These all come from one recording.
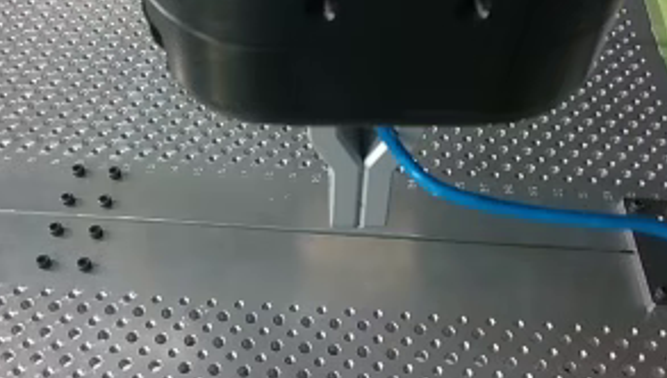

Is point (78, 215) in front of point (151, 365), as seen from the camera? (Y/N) N
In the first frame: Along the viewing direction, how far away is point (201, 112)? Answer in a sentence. Looking through the camera, point (201, 112) is about 0.62 m away.
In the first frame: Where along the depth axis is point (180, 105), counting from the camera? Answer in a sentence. The camera is separated from point (180, 105) by 0.63 m.
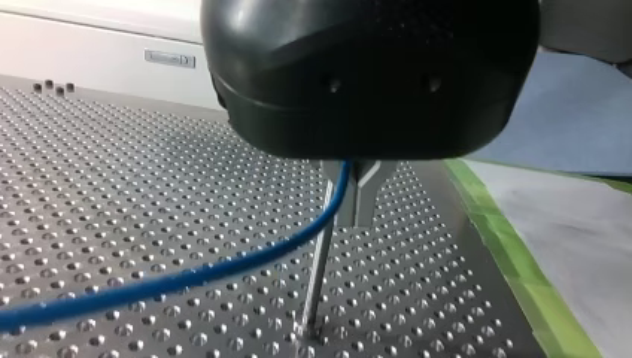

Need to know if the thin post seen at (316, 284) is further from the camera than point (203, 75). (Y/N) N
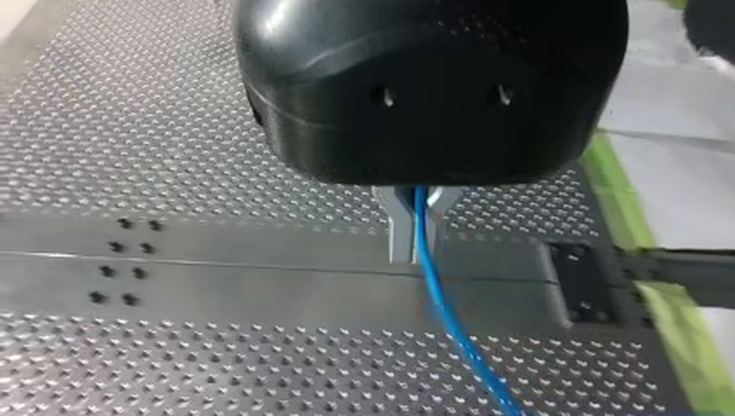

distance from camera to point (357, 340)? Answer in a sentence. The z-distance from the camera to point (357, 340) is 0.48 m.
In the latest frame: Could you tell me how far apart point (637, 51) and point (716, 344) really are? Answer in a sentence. The real-world distance between point (637, 51) and point (716, 344) is approximately 0.58 m.
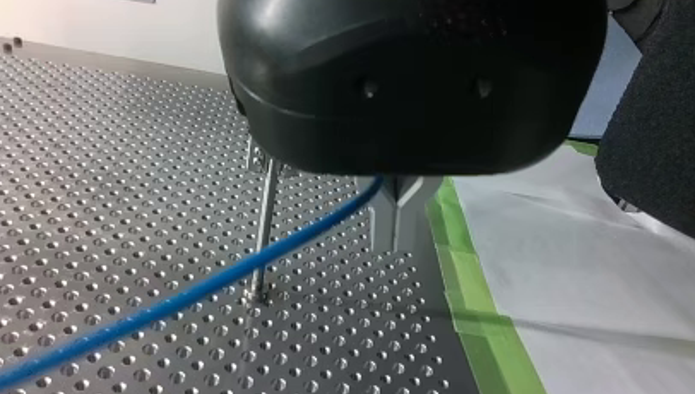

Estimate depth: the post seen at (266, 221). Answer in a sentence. In camera coordinates, the post seen at (266, 221) has a depth of 0.35 m.
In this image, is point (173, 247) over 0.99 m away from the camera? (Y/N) N
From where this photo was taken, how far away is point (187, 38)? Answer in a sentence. Relative to the camera, point (187, 38) sits at a depth of 1.17 m.
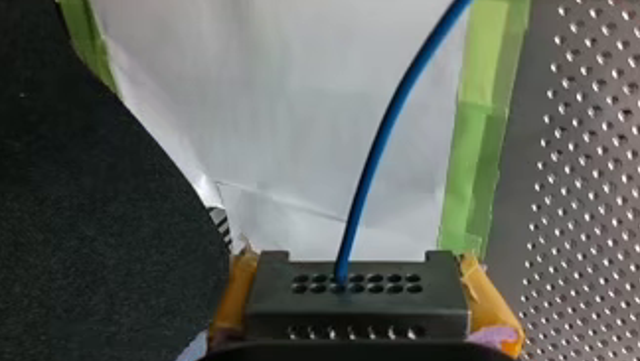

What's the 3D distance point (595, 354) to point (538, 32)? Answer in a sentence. The Euclidean distance from point (595, 354) to point (538, 32) measures 0.30 m.
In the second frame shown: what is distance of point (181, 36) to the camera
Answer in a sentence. The depth of point (181, 36) is 1.07 m.
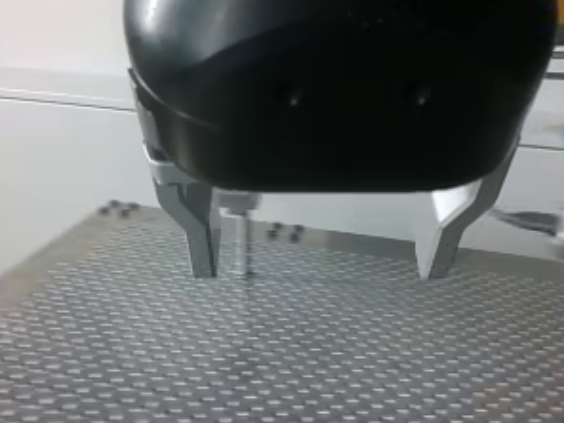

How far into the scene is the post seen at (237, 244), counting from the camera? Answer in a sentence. Measured from the camera, the post seen at (237, 244) is 0.72 m away.
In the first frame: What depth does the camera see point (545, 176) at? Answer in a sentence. The estimated depth of point (545, 176) from the camera is 0.59 m.
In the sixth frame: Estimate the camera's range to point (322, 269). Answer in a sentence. The camera sees point (322, 269) at a depth of 0.67 m.
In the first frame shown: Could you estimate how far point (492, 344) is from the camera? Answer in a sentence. The estimated depth of point (492, 344) from the camera is 0.49 m.
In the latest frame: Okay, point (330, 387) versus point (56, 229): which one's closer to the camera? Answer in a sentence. Looking at point (330, 387) and point (56, 229), the camera sits closer to point (330, 387).
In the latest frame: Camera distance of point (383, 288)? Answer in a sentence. Judging by eye, point (383, 288) is 0.64 m from the camera.
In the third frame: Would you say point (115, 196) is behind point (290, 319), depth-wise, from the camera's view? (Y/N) Y
